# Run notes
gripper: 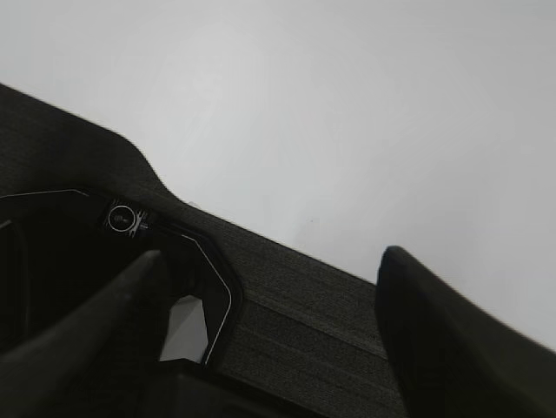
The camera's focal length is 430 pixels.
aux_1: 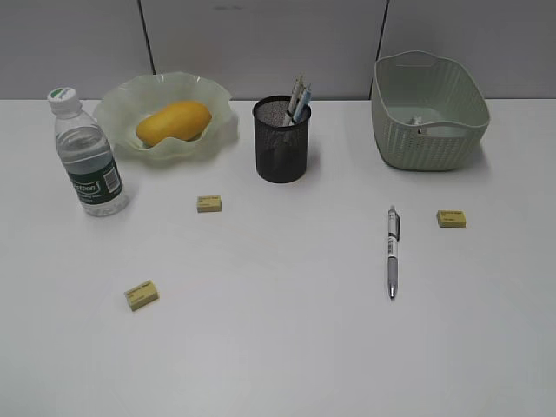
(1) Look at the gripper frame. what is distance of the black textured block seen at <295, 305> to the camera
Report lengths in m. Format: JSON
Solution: {"answer_m": 0.957}
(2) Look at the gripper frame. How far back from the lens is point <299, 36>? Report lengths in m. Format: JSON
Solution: {"answer_m": 0.276}
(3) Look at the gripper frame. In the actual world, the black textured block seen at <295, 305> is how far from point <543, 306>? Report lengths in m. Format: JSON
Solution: {"answer_m": 0.721}
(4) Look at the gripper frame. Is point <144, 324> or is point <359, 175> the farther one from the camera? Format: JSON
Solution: {"answer": "point <359, 175>"}
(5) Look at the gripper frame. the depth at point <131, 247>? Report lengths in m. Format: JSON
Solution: {"answer_m": 0.811}
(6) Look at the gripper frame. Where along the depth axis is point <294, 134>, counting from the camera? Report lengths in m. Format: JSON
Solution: {"answer_m": 0.273}
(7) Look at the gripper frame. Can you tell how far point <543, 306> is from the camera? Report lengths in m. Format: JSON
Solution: {"answer_m": 0.272}
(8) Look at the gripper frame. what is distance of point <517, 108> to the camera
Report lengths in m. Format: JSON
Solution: {"answer_m": 0.277}
